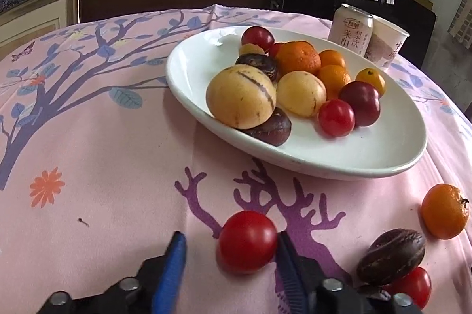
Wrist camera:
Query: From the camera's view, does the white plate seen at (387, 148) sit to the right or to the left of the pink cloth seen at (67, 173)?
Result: right
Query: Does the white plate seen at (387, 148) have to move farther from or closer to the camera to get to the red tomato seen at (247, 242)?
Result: closer
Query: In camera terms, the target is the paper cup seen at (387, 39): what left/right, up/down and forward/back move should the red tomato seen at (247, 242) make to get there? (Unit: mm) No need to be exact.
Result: right: 236 mm, up: 246 mm and forward: 163 mm
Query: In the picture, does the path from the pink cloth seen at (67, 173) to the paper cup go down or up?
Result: up
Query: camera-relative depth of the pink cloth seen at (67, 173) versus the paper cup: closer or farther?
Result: closer
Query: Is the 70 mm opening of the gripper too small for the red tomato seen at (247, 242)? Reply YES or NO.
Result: NO
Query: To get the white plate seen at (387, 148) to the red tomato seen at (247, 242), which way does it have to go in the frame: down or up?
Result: down
